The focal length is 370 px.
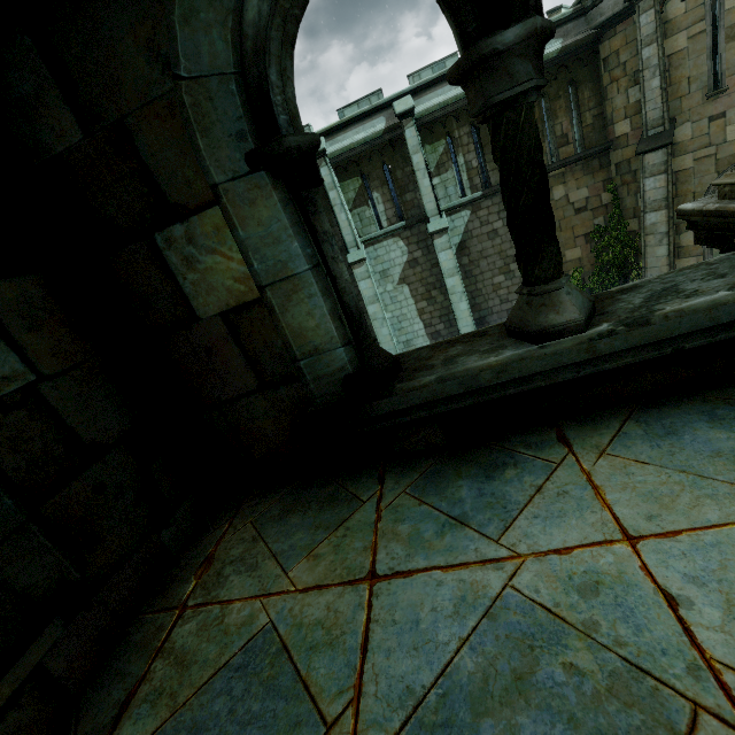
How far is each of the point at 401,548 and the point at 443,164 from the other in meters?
16.6

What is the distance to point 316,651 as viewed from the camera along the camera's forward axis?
1.19 meters

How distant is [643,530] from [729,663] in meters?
0.37

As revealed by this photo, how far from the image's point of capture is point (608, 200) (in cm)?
1478

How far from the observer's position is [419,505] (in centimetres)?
160

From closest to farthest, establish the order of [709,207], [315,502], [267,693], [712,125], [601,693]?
[601,693], [267,693], [315,502], [709,207], [712,125]

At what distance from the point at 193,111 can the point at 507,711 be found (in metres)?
2.16

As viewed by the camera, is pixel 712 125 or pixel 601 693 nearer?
pixel 601 693

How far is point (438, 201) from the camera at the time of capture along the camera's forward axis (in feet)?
50.2

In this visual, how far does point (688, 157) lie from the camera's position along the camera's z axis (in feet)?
40.9

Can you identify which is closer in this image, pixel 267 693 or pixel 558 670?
pixel 558 670

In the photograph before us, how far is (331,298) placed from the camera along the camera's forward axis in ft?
5.47

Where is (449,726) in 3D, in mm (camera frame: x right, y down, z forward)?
(203, 888, 910)

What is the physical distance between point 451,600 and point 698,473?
958 mm

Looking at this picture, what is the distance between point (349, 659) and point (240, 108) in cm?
196

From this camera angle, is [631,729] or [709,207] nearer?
[631,729]

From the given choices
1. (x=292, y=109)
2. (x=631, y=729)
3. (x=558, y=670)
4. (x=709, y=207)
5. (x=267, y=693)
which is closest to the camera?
(x=631, y=729)

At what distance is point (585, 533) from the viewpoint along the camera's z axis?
1227 millimetres

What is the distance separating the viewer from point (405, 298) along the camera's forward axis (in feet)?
56.2

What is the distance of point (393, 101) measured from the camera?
46.8 feet

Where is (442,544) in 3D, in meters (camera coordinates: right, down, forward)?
(0.28, 0.67, 1.38)

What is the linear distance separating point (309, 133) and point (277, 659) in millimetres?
1946

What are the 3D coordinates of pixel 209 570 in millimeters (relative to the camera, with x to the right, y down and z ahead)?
(-738, 947, 1717)
